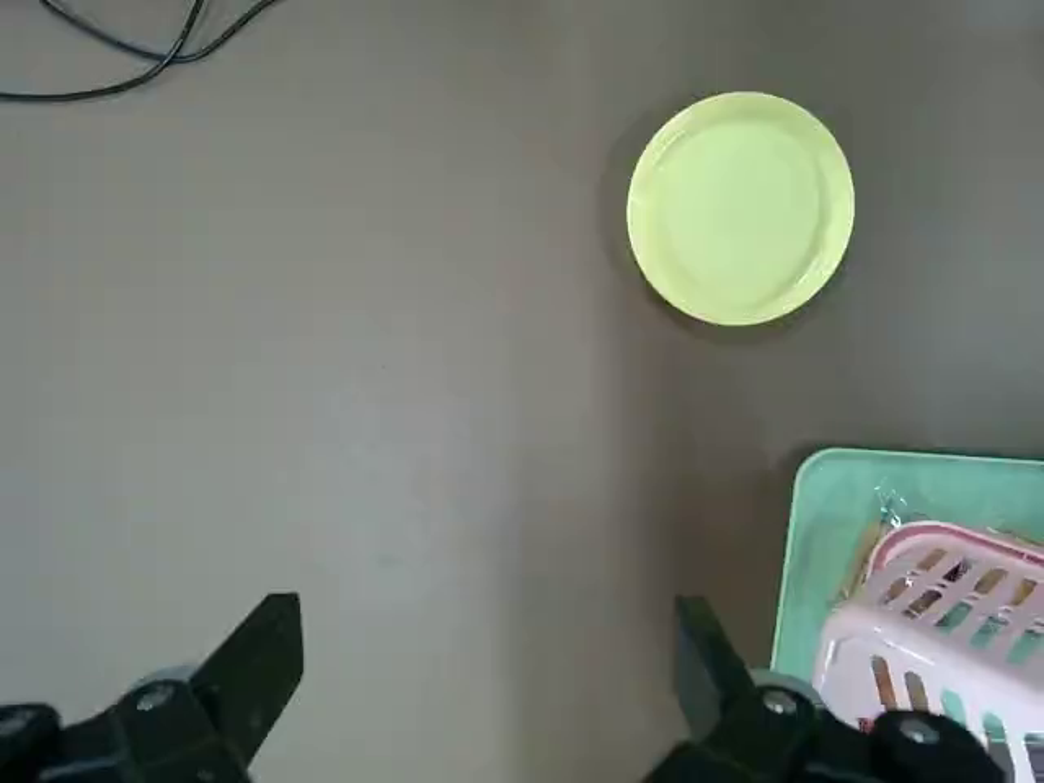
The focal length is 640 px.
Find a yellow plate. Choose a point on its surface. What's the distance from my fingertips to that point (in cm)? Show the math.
Where the fingertips would meet: at (491, 606), depth ≈ 15.6 cm
Yellow plate: at (743, 207), depth ≈ 52.9 cm
Ahead = object depth − fingertip depth = 52.9 − 15.6 = 37.3 cm
Right of the fingertips ≈ 19.1 cm
Down from the fingertips ≈ -21.2 cm
Straight-line distance = √(ahead² + right² + down²) = √(37.3² + 19.1² + (-21.2)²) = 47.0 cm
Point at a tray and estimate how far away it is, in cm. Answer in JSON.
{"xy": [818, 537], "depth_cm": 56.3}
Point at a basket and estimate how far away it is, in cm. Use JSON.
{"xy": [938, 630], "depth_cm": 31.6}
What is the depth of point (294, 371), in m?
0.56
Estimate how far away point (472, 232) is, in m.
0.54
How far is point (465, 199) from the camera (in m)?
0.54
